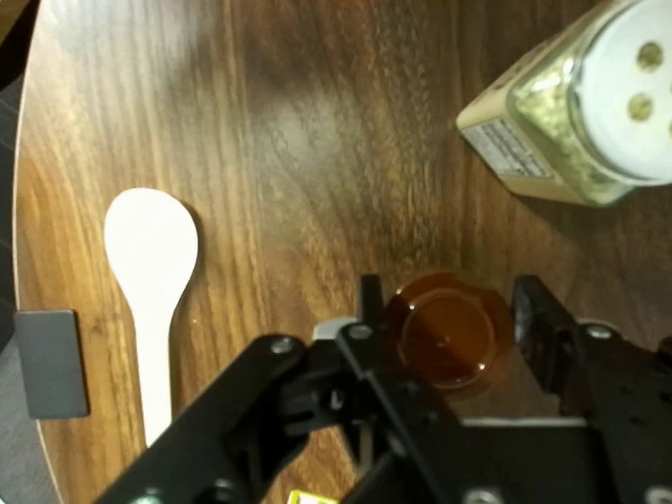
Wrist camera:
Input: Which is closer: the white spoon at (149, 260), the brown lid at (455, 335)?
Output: Closer: the brown lid
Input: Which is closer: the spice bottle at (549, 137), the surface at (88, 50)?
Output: Closer: the spice bottle at (549, 137)
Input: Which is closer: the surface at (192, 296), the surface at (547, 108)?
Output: Closer: the surface at (547, 108)
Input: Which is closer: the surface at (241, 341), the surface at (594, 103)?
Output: Closer: the surface at (594, 103)
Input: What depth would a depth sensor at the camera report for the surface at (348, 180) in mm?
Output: That's 214 mm.
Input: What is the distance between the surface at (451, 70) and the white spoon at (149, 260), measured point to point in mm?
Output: approx 146 mm
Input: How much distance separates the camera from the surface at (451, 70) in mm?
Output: The camera is 206 mm from the surface at (451, 70).
